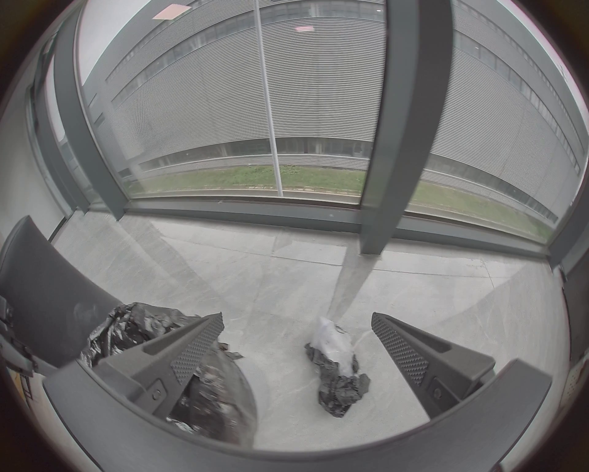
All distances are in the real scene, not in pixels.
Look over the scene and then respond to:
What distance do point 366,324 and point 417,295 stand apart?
15.5cm

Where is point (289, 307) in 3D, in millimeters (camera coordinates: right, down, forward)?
(-9, 161, 341)

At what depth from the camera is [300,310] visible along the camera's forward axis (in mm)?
334

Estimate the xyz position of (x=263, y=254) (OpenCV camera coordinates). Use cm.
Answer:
(-8.2, 5.1, 43.8)

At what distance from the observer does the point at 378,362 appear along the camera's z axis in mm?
242

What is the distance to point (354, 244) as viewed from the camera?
1.387 ft

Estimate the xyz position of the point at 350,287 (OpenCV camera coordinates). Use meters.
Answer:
(0.136, 0.121, 0.354)

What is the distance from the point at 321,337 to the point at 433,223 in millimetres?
436

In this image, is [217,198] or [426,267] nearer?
[426,267]

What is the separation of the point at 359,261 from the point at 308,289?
15.3 cm

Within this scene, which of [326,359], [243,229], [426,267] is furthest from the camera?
[243,229]

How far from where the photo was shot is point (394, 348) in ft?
0.200

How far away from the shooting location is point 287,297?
1.167 feet

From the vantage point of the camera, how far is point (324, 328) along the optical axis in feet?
0.854

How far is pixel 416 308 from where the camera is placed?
0.295m

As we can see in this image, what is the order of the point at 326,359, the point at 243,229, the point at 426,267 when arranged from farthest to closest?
the point at 243,229
the point at 426,267
the point at 326,359

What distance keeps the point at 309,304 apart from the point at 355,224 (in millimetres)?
234

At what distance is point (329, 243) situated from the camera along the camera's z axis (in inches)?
17.15

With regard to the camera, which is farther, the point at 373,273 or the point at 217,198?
the point at 217,198

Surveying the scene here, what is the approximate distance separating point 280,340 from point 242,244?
29.0cm

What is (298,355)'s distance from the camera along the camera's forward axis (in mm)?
274

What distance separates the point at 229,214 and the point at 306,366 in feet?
1.558

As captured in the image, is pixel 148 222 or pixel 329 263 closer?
pixel 329 263
